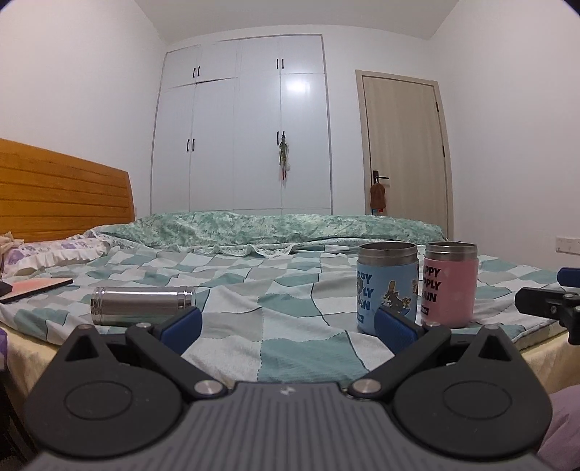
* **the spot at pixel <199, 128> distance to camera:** 91 inches
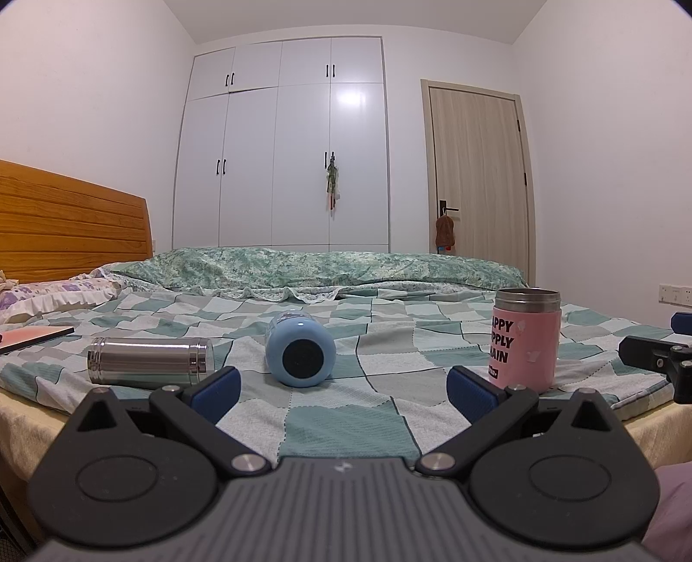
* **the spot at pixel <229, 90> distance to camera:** 89 inches
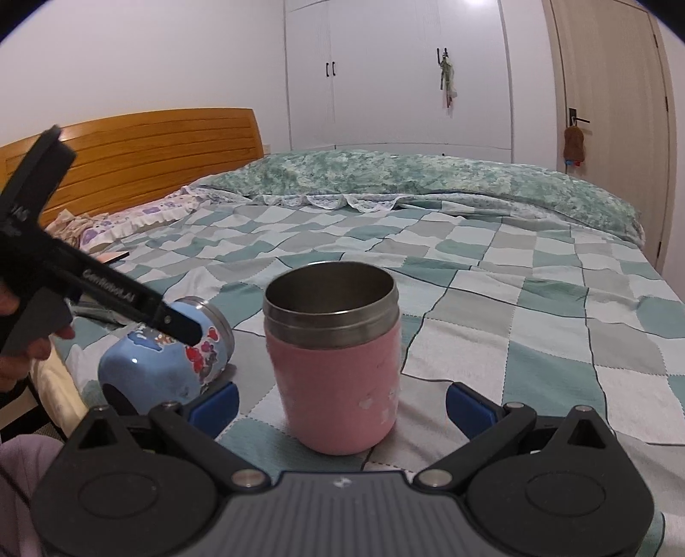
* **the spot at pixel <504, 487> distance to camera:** 2 inches
